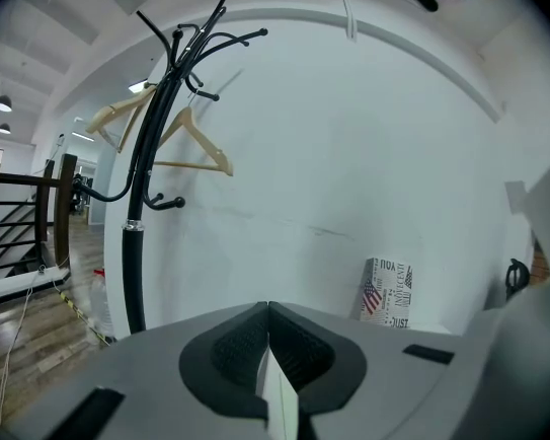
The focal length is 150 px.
Q: Tell me: pixel <221, 196> or the black coat rack located at <147, 168>, which is nearer the camera? Reply in plain English.
A: That would be the black coat rack located at <147, 168>.
Q: Along the viewing direction, how far away is pixel <212, 298>? Reply in plain English.
A: Approximately 477 millimetres.
Q: Estimate the distance from the camera to pixel <243, 217>. Reply in plain English.
A: That's 475 millimetres.
Q: At what distance from the camera does pixel <201, 253> appear? Reply in plain English.
A: Estimated at 481 millimetres.
Q: How far are pixel <243, 217> and the black coat rack located at <147, 168> from each other? Reply in plain English.
A: It comes to 295 millimetres.
Q: So how far is pixel <201, 253> from pixel <252, 293>? Reply in plain English.
A: I get 221 millimetres.
Q: How much distance separates the camera from pixel <252, 293>? Reply in plain English.
A: It's 470 millimetres away.
